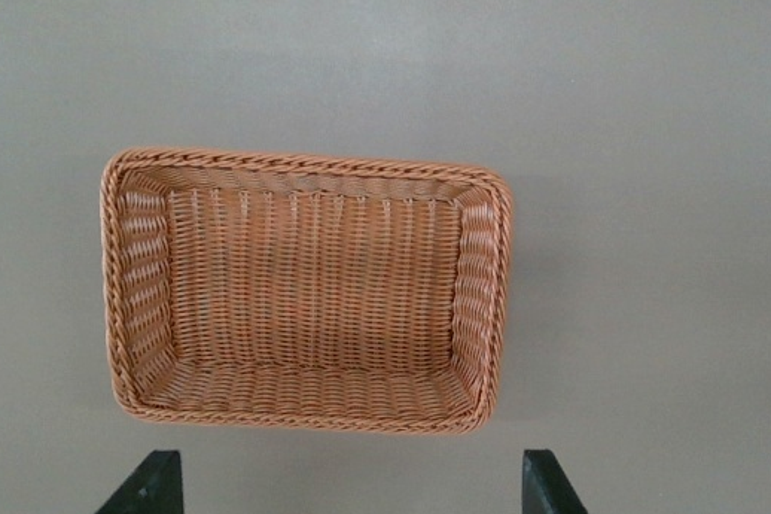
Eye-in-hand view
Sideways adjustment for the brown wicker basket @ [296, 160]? 65 mm to the left.
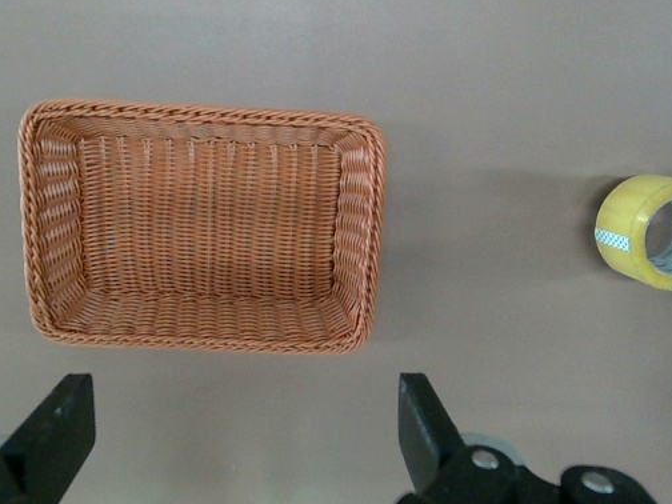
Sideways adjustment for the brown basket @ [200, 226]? 74 mm to the left.
